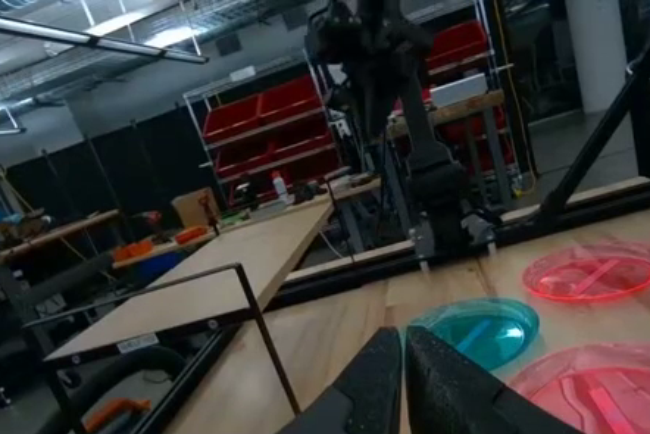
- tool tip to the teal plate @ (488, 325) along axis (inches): 14.6
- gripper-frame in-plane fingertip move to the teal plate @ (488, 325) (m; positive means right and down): +0.122, +0.179
